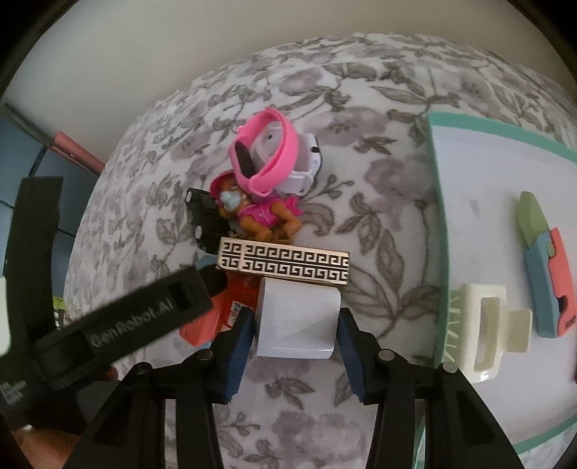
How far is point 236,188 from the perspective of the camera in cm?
15.8

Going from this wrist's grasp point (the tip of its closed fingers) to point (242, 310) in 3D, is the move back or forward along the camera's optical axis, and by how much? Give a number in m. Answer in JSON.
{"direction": "back", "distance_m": 0.019}

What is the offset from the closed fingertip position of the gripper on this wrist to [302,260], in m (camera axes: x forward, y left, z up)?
(0.001, -0.005, 0.033)

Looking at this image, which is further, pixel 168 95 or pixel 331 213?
pixel 168 95

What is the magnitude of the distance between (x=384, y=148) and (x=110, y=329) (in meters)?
0.205

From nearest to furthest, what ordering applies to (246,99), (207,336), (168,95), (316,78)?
(207,336) → (316,78) → (246,99) → (168,95)

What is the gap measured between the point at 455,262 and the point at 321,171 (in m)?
0.121

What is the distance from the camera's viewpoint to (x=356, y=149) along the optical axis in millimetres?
164

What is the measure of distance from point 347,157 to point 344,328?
0.134 m

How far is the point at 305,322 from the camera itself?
0.108m

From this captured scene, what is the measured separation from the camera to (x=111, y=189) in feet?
1.252

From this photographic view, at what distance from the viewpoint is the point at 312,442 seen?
4.43 inches

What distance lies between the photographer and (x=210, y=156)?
0.767 feet

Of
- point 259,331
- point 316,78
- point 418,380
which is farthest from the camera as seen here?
point 316,78

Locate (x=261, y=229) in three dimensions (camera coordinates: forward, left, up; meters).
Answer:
(0.145, 0.020, 0.016)

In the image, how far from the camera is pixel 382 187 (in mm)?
147

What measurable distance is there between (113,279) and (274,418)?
30.4cm

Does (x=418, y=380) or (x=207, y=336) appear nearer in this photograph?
(x=418, y=380)

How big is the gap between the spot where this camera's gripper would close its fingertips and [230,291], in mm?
48

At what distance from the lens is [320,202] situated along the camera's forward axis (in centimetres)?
16.2

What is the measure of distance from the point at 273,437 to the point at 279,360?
0.211ft

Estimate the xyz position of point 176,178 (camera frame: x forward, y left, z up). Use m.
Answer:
(0.247, 0.151, 0.098)

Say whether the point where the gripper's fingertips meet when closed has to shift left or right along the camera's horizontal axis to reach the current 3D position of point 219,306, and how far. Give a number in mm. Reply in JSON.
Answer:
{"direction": "left", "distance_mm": 53}

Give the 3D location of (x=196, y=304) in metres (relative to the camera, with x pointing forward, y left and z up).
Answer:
(0.083, 0.039, -0.020)

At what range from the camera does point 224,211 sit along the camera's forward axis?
17.3cm

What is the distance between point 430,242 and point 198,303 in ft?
0.451

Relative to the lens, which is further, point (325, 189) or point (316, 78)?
point (316, 78)
